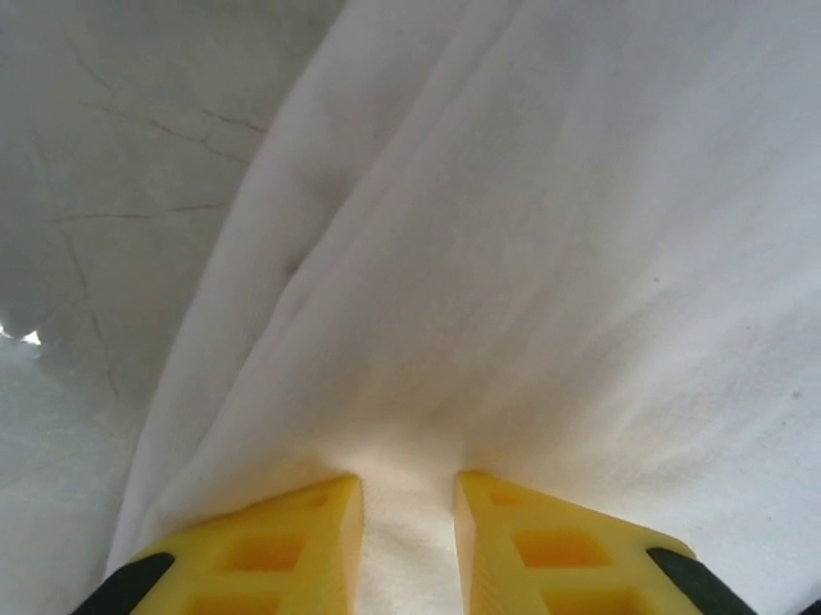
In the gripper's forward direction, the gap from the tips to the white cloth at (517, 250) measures 0.4 in.
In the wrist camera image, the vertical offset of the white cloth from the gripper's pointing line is 1.8 in up.
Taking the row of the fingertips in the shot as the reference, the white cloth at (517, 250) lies above it.
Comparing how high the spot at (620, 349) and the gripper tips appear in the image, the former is higher.
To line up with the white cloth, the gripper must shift right.
